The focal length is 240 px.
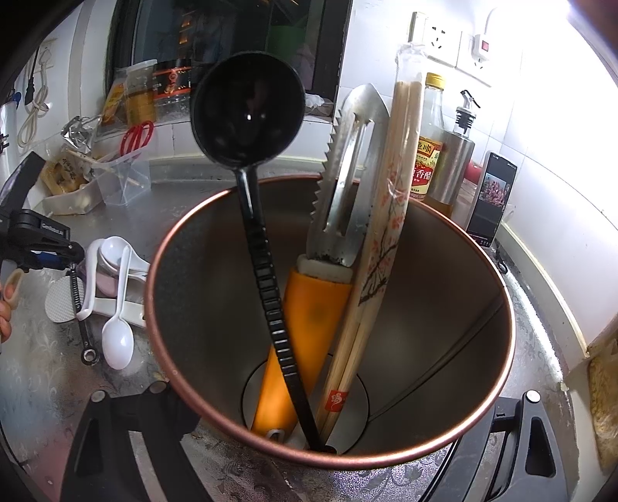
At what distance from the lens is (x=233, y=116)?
61 millimetres

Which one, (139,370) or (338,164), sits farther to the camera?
(139,370)

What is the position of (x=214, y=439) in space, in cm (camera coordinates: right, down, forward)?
(-6.9, 11.9, 12.3)

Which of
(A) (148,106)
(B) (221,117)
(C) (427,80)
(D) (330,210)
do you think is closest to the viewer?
(B) (221,117)

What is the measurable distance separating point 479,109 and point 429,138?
173mm

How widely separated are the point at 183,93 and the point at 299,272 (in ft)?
1.616

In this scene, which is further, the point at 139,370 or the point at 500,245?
the point at 500,245

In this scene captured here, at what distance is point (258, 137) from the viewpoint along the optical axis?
65mm

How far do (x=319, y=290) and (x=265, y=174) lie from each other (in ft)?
1.233

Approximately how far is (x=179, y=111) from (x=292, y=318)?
1.641ft

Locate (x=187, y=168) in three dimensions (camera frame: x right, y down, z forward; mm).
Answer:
(-246, -196, 386)

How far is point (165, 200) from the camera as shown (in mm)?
343

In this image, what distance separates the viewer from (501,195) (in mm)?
294

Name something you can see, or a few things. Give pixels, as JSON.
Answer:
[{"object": "copper-rimmed metal utensil holder", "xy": [444, 308]}]

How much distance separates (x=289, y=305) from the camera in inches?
3.26

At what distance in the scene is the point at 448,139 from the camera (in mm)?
291

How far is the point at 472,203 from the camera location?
0.314 m

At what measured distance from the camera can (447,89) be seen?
0.905 feet
